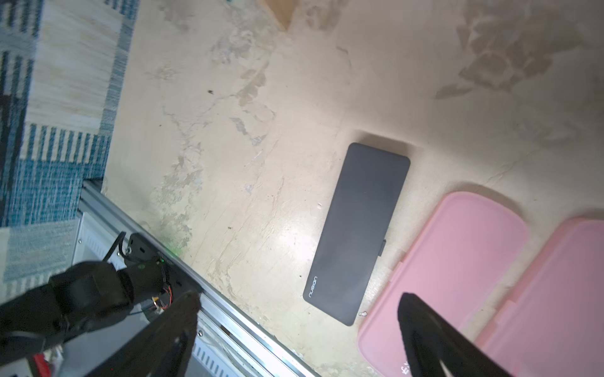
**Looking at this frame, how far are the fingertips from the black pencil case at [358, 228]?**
6.7 inches

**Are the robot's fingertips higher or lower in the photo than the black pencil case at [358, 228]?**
lower

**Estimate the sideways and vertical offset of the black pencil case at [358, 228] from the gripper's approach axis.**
2.7 inches right, 2.5 inches down

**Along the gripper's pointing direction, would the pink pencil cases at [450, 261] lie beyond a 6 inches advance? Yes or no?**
no

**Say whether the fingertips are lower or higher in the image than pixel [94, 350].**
higher

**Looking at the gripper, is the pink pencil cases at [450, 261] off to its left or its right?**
right

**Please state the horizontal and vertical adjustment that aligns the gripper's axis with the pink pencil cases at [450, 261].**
6.5 inches right, 3.3 inches down

